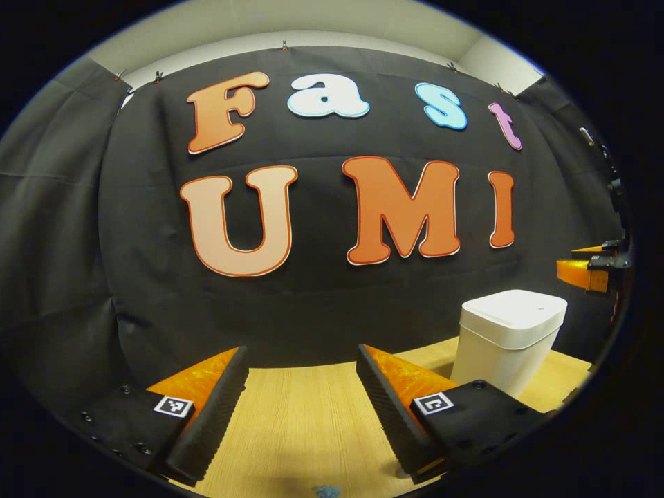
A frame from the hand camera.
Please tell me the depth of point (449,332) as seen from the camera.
It's roughly 62.6 cm from the lens.
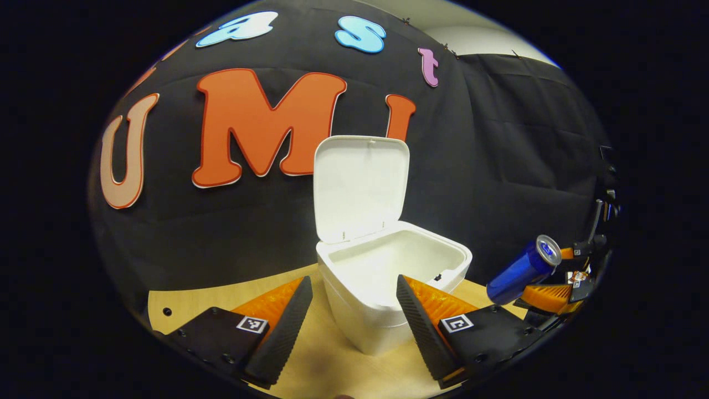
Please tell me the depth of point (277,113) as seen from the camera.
It's roughly 32.3 cm from the lens.
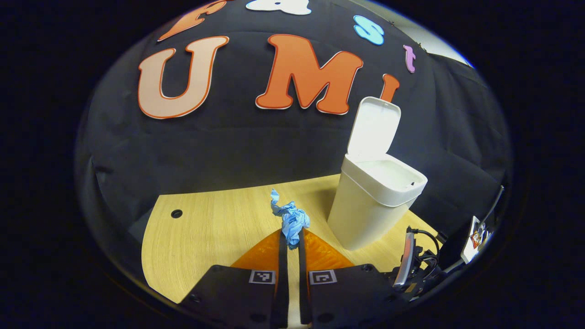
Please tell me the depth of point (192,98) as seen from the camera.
It's roughly 29.1 cm from the lens.
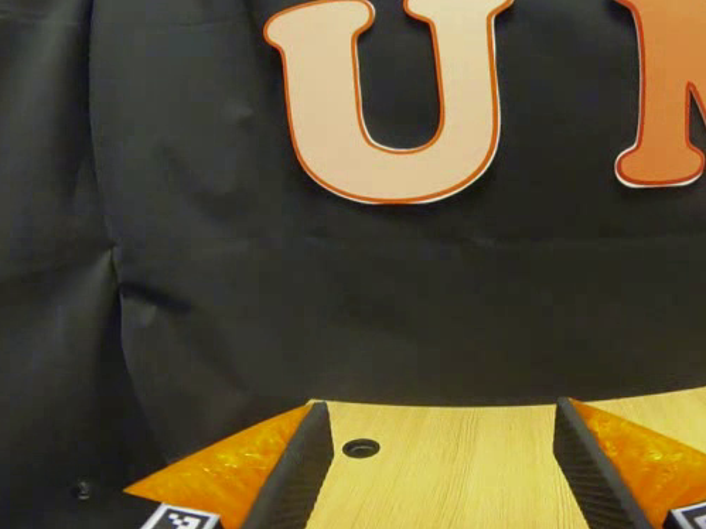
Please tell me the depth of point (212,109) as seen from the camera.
It's roughly 62.6 cm from the lens.
